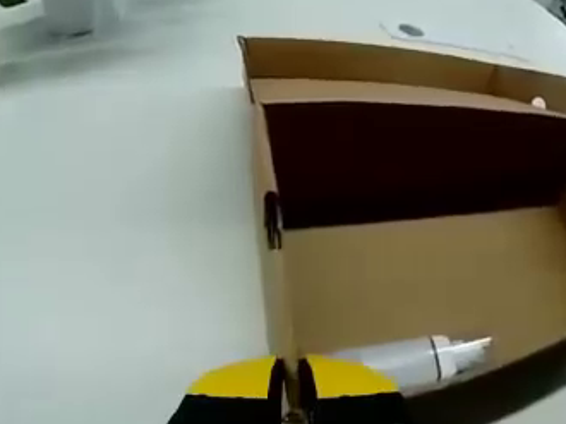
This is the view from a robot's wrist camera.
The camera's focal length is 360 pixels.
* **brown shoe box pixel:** (453, 253)
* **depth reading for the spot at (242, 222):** 25 cm
